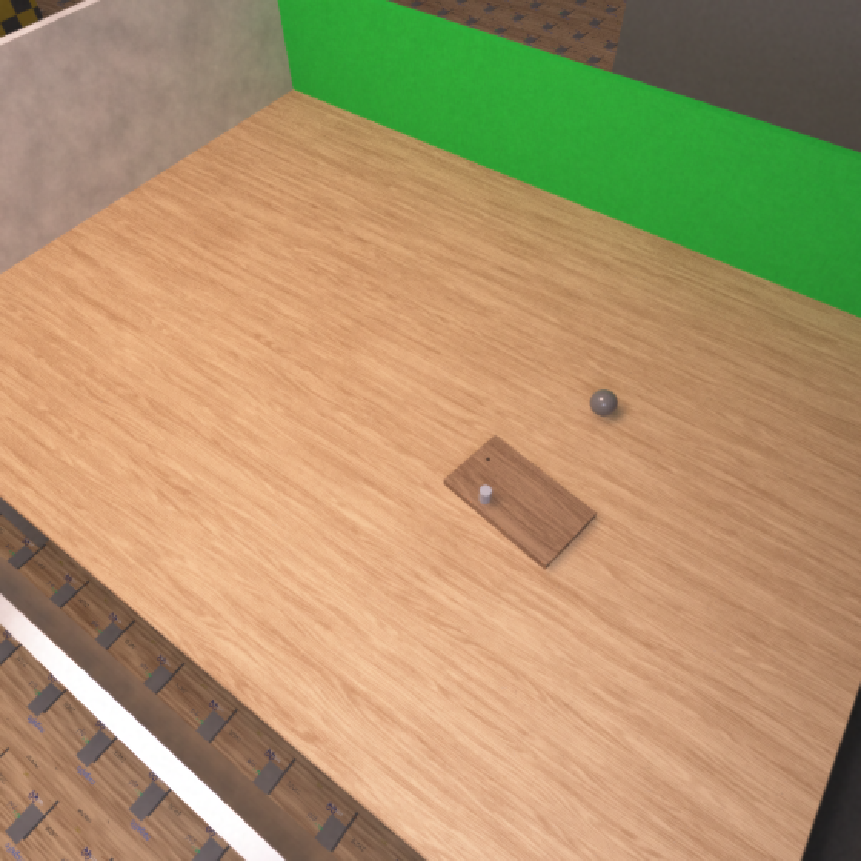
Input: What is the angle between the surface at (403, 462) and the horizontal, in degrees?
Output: 0
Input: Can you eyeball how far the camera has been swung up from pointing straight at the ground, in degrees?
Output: 35
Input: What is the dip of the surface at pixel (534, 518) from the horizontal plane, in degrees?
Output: 0
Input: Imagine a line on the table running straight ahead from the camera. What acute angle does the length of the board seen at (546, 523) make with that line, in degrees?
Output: 44
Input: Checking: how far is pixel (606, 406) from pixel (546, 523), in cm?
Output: 21.9
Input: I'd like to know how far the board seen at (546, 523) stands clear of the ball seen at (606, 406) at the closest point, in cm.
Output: 13.8
